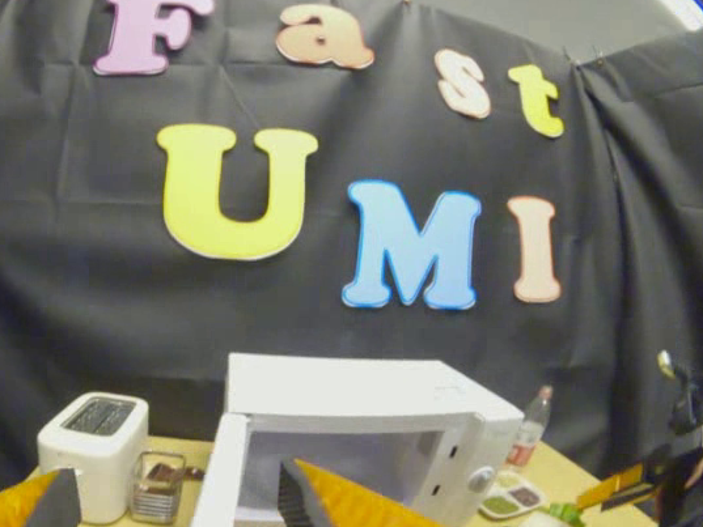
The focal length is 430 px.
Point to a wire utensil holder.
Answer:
(157, 488)

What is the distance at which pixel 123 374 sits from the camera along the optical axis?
75.7cm

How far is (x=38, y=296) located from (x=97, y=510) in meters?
0.53

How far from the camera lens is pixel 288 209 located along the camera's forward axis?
91.8 cm

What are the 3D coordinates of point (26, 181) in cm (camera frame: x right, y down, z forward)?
(-67.1, -22.2, 68.1)

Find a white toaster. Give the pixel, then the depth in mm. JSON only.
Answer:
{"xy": [94, 436], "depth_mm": 459}

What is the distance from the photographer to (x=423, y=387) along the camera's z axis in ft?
2.18

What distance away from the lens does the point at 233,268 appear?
86.7 cm

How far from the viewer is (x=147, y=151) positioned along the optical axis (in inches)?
31.78

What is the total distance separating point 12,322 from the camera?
0.67m

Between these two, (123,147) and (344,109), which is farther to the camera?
(344,109)

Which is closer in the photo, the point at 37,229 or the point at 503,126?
the point at 37,229

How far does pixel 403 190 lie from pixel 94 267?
751mm

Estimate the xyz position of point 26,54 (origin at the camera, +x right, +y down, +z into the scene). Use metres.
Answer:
(-0.713, -0.628, 0.680)

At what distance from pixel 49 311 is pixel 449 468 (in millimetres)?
839

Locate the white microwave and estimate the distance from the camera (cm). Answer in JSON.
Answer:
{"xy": [369, 420], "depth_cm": 52.6}

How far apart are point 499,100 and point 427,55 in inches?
10.69

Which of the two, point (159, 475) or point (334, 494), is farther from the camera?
point (159, 475)

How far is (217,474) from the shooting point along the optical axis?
1.096 feet

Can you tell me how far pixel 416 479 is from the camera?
0.62 m
